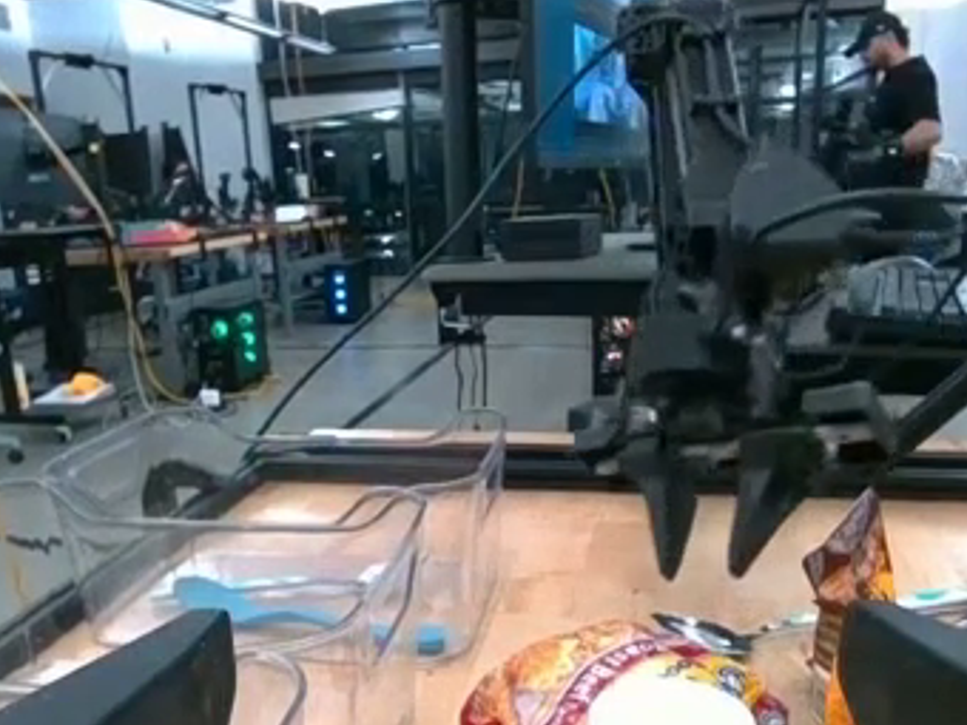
Horizontal side of the fingertips where the packet at pixel (536,692) appears: right
best vertical move in the frame to get closer to the packet at pixel (536,692): down
